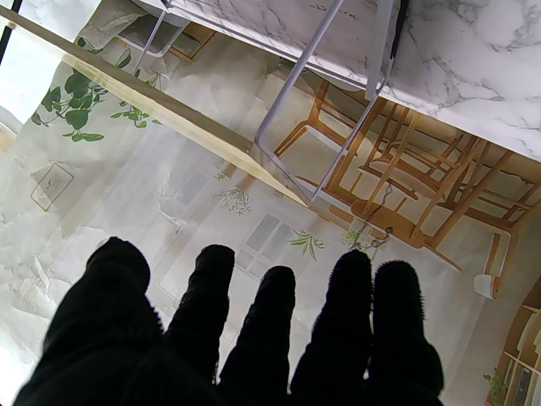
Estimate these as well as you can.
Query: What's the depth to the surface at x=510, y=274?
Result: 69.7 centimeters
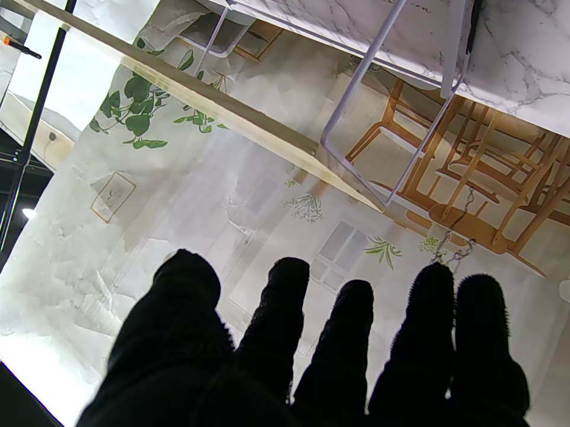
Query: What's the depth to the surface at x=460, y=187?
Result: 70.1 centimeters
